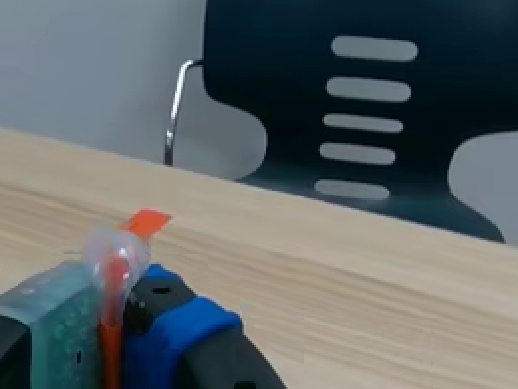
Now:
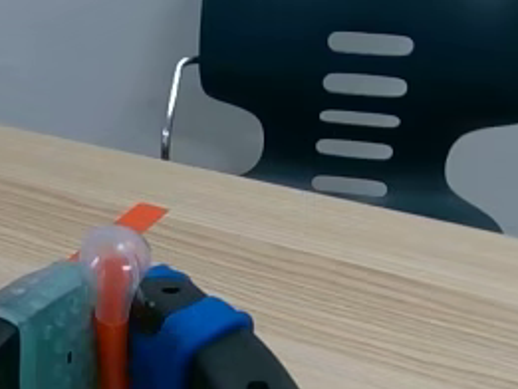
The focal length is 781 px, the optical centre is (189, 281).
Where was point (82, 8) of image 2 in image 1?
[86, 10]
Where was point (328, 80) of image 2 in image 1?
[332, 84]
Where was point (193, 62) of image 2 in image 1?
[197, 65]
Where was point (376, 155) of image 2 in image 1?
[378, 160]
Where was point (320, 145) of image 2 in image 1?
[323, 149]
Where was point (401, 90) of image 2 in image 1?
[405, 95]
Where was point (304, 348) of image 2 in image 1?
[305, 358]
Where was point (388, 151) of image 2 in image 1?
[390, 156]
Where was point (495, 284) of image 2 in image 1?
[496, 295]
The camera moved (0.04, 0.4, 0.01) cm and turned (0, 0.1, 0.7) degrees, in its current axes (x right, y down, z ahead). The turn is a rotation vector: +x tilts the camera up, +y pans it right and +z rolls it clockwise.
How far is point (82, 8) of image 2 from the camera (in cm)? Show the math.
In image 1: (86, 10)
Lens distortion: small
Without the rotation = (86, 10) rotated by (0, -0.1, -0.7) degrees = (81, 11)
Disparity in y = 11 - 8 = 3 px, too small to triangulate
Depth ≈ 102.2 cm
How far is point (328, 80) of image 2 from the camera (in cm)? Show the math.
In image 1: (332, 84)
Lens distortion: small
Without the rotation = (332, 84) rotated by (0, -0.1, -0.7) degrees = (328, 82)
Disparity in y = 82 - 80 = 2 px, too small to triangulate
Depth ≈ 98.6 cm
